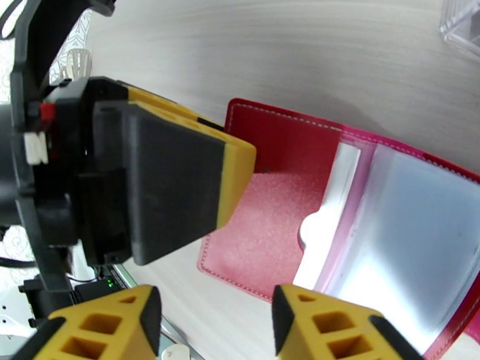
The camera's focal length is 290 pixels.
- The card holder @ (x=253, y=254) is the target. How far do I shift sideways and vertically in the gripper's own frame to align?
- 1.5 cm right, 2.9 cm down
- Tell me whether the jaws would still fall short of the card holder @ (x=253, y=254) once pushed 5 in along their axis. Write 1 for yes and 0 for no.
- 0
